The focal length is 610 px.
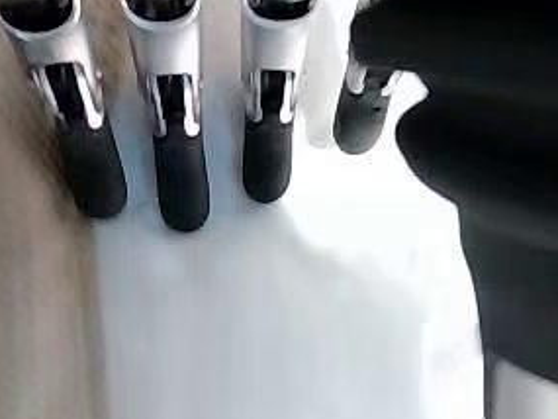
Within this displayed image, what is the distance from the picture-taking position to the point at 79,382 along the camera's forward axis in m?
0.135

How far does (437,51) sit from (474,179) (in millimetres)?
13

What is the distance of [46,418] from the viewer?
0.426 ft

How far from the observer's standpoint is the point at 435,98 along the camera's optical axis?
6.5cm

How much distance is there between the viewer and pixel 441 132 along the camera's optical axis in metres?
0.066

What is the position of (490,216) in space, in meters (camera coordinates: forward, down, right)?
(0.064, 0.001, 0.020)

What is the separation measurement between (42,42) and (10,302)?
0.060 meters

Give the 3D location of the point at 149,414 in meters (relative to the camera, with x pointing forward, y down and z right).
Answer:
(0.136, 0.048, -0.030)

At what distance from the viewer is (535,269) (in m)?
0.065

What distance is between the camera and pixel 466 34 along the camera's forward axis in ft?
0.187

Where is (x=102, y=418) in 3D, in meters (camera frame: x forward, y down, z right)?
(0.134, 0.049, -0.041)

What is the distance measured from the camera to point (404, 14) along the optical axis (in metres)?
0.061

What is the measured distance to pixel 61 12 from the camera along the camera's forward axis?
105 millimetres

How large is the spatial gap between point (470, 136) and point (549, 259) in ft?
0.047

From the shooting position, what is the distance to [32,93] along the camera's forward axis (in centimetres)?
14.4
